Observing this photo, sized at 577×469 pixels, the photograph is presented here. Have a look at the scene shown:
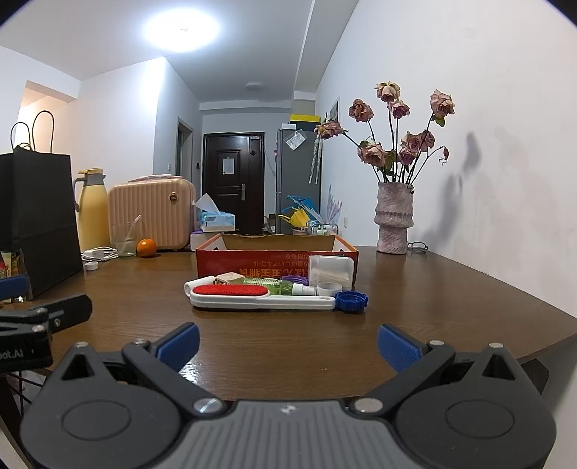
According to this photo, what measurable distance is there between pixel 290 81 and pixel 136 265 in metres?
3.933

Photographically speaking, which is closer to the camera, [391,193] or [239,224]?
[391,193]

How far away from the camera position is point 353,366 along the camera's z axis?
0.873ft

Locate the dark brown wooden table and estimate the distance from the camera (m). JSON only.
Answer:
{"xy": [417, 301], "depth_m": 0.457}

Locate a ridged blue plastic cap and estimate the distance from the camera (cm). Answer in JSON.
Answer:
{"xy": [351, 301], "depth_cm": 40.9}

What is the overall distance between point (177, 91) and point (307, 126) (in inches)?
76.29

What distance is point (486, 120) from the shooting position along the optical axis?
0.605 m

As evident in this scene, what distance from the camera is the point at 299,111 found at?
12.692ft

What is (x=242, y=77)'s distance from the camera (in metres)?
3.595

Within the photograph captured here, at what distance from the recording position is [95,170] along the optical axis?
2.669 feet

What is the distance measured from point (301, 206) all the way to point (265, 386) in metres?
2.830

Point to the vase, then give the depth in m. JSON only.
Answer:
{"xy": [394, 218], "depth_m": 0.850}

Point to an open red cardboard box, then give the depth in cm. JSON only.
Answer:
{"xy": [277, 258], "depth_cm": 53.2}

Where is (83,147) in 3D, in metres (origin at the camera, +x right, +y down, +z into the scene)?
(-2.576, -1.173, 2.621)

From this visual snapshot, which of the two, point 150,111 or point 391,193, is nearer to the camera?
point 391,193

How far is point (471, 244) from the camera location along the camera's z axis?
2.355ft

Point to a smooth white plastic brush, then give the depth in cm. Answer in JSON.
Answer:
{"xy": [263, 299], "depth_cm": 40.9}

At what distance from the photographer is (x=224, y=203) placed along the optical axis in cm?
507.1

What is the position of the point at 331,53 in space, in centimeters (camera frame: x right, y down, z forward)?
(46.7, -203.6, 254.8)

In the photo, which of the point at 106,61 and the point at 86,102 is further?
the point at 86,102

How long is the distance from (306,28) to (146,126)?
2.054 meters

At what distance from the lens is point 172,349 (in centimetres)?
9.7
